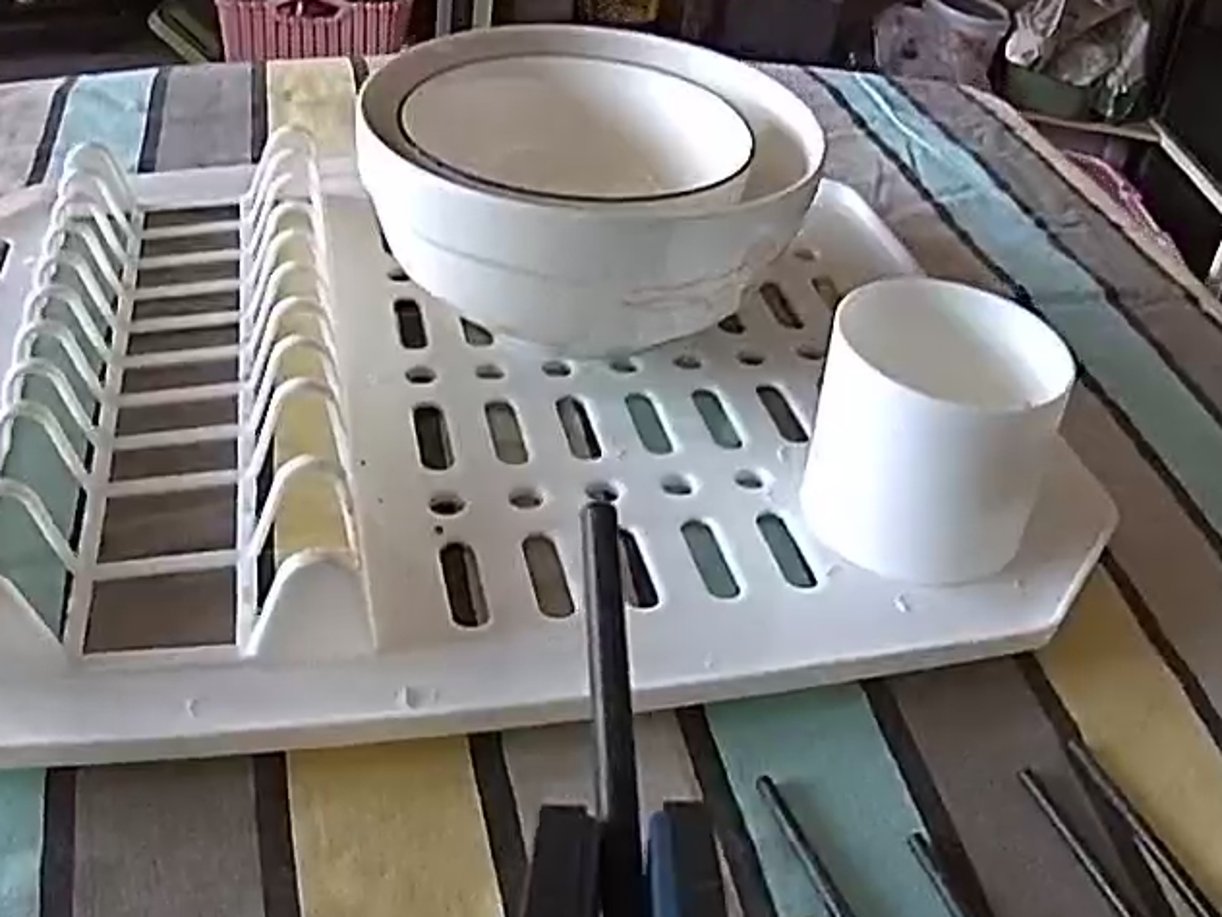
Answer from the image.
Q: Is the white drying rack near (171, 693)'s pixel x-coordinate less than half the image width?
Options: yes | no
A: yes
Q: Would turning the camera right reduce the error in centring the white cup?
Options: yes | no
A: yes
